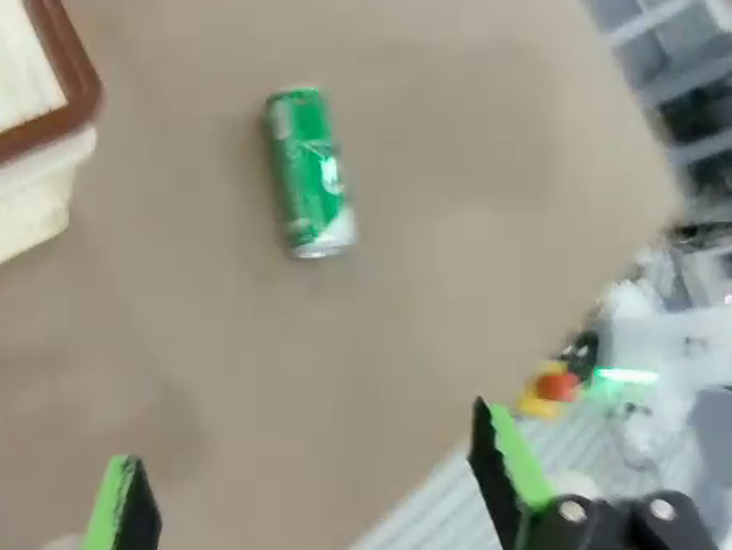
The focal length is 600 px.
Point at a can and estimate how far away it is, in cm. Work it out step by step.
Position in the image: (320, 222)
Endpoints: (292, 87), (326, 255)
Span in the image = sqrt((326 - 292)^2 + (255 - 87)^2) = 171 px
Physical span ≈ 14.0 cm
Distance from the camera = focal length * physical span / span in the image = 600 * 14.0 / 171 = 49.1 cm
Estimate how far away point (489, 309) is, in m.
0.566
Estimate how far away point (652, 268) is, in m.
2.112
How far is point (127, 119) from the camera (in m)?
0.454
